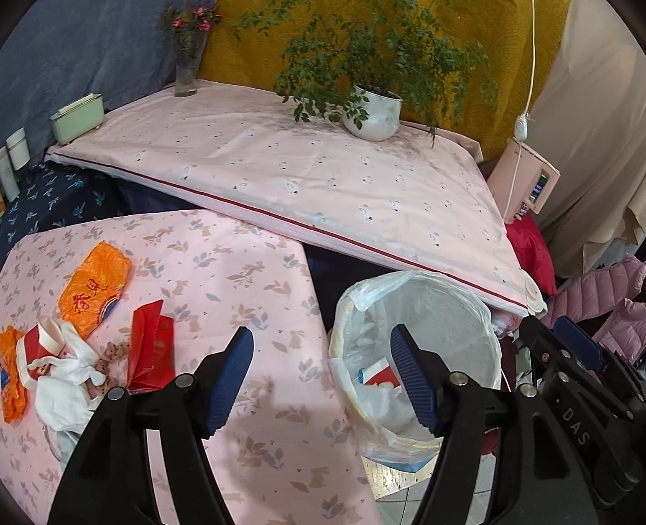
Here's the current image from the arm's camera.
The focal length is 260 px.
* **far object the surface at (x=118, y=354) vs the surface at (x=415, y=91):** the surface at (x=415, y=91)
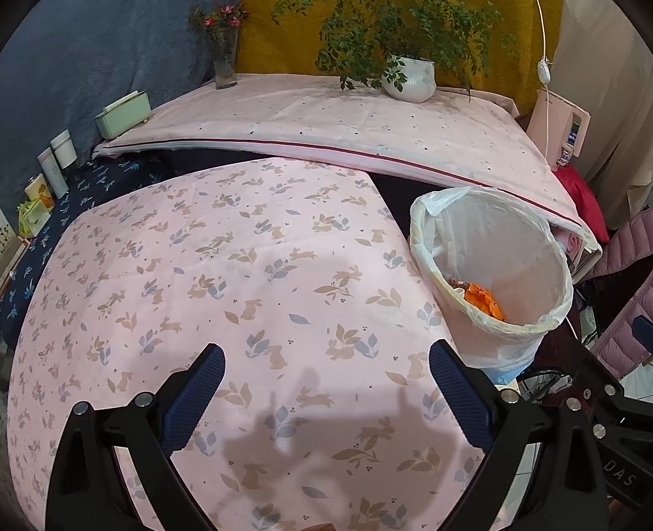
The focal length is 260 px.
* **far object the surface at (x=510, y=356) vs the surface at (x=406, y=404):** the surface at (x=510, y=356)
